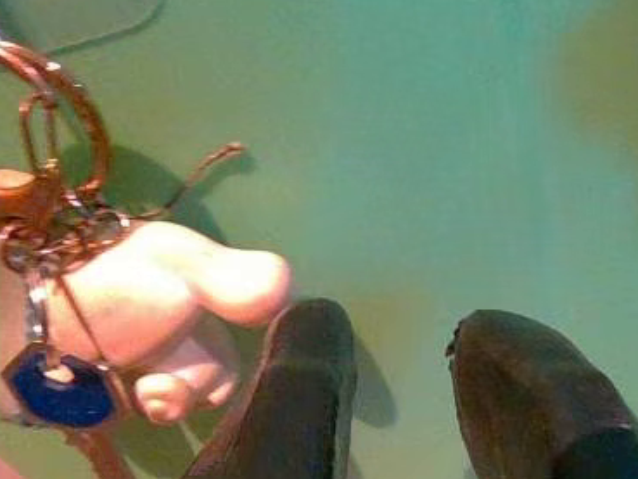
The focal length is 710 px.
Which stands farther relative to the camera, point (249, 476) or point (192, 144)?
point (192, 144)

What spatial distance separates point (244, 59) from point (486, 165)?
1.63 inches

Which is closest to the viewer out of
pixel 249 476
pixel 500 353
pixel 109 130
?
pixel 249 476

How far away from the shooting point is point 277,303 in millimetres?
113

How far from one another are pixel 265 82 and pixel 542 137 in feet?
0.143

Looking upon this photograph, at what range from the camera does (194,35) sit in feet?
0.344

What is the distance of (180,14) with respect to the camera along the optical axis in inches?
4.06

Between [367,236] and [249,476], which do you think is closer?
[249,476]

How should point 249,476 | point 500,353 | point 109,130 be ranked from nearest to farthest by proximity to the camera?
point 249,476 < point 500,353 < point 109,130

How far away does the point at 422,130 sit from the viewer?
0.363 ft

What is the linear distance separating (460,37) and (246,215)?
4.7 centimetres

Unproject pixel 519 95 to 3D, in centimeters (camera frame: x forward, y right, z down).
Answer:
(10.5, 3.0, -2.2)

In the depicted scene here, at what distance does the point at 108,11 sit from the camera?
0.103m

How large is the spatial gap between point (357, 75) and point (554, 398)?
5.7 cm

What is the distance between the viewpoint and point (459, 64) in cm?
10.4

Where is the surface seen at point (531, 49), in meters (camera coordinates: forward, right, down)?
(0.101, 0.031, -0.027)

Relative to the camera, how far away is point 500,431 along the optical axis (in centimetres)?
8.1

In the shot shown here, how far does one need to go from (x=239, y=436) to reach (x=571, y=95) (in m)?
0.071

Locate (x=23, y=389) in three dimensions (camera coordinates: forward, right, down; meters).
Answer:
(0.117, -0.049, 0.025)

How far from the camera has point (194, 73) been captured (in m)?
0.108

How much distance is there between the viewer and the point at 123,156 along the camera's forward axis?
11.8 centimetres

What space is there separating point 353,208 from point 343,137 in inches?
0.53

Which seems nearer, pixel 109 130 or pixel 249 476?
pixel 249 476
